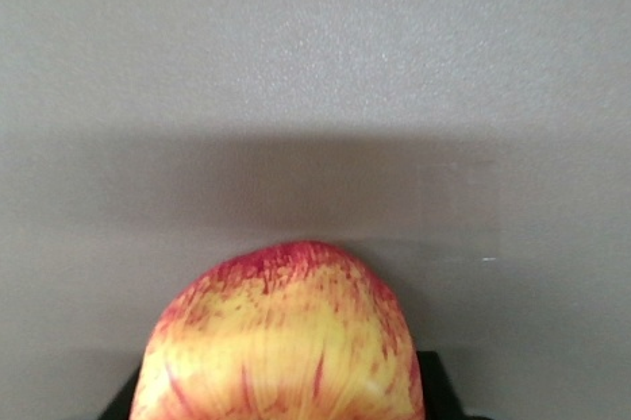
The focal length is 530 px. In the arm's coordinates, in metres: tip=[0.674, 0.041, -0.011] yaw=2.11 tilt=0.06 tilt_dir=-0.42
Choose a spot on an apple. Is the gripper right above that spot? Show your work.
Apple: pixel (279, 386)
Where the gripper would land: (294, 373)
Gap right in the picture ~ 0.004 m
Gap up in the picture ~ 0.028 m (measured in the arm's xy plane; from this camera angle, the point appears below the landing spot)
Picture right, in the arm's axes = (cos(yaw), sin(yaw)) = (cos(2.11), sin(2.11)) = (-0.513, 0.858)
Picture up, in the arm's axes = (-sin(yaw), cos(yaw)) = (-0.858, -0.513)
Move = gap right * picture right + gap up * picture up = 0.004 * (-0.513, 0.858) + 0.028 * (-0.858, -0.513) = (-0.026, -0.011) m
New position = tip + move = (0.674, 0.041) + (-0.026, -0.011) = (0.648, 0.030) m
Distance to move = sqrt((-0.026)**2 + (-0.011)**2) = 0.028 m
Lined up (within 0.02 m)? 0.028 >= 0.02, so no
